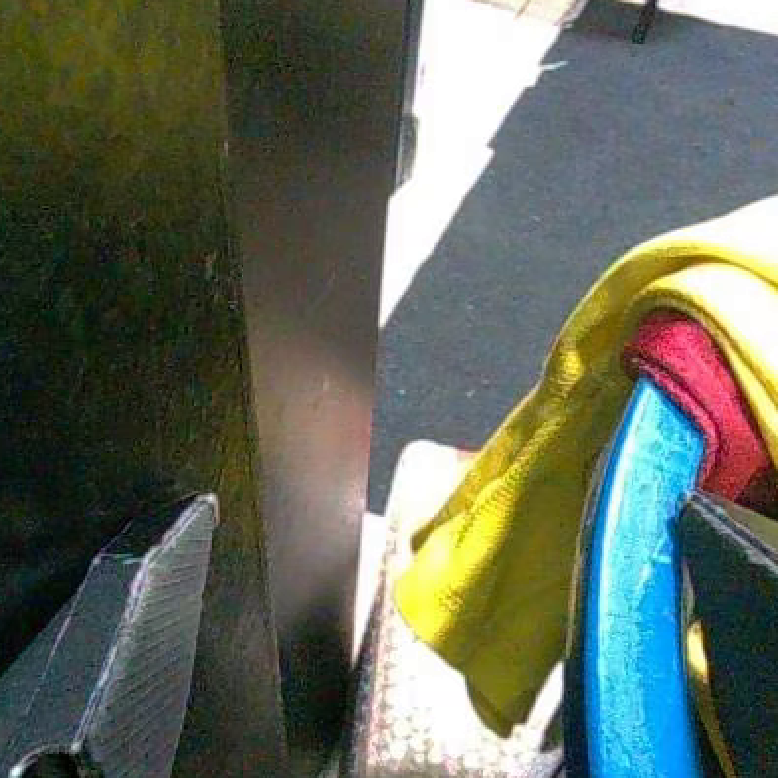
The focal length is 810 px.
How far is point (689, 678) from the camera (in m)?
0.105
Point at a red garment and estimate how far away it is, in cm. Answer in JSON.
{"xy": [695, 373], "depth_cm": 11.7}
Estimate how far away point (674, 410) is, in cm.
11.7
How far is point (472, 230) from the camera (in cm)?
97.3
